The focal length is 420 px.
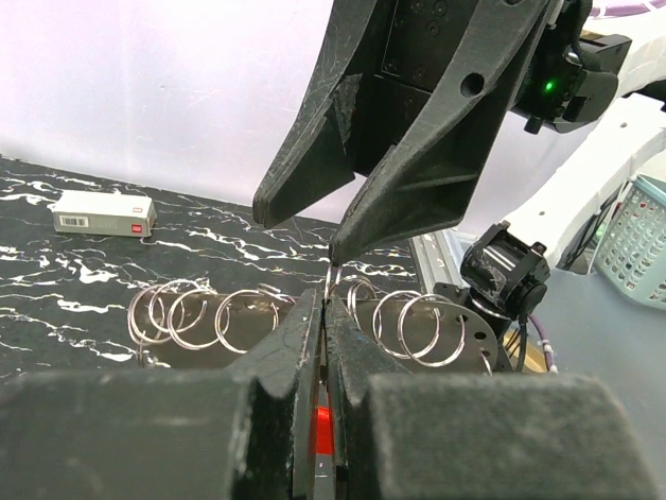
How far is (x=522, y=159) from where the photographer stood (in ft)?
2.320

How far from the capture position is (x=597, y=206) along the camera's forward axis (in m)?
0.439

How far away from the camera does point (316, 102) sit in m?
0.164

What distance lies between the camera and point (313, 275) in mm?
572

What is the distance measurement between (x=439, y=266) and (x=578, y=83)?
0.432 m

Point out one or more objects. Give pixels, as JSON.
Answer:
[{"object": "keyring", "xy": [332, 280]}]

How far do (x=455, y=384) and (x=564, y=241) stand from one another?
0.472 metres

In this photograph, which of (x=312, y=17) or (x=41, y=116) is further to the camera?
(x=41, y=116)

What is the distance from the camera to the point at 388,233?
16.8cm

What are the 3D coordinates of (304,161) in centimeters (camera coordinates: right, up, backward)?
(-1.1, 3.4, -16.3)

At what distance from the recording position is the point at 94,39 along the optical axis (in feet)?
1.964

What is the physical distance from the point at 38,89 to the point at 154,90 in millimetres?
187

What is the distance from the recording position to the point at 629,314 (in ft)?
2.193

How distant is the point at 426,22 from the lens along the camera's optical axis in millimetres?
173

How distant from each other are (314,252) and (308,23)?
32.3 centimetres

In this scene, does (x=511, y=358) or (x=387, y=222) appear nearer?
(x=387, y=222)

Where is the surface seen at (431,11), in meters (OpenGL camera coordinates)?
(0.041, 0.098, -0.171)

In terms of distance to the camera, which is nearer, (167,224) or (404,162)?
(404,162)
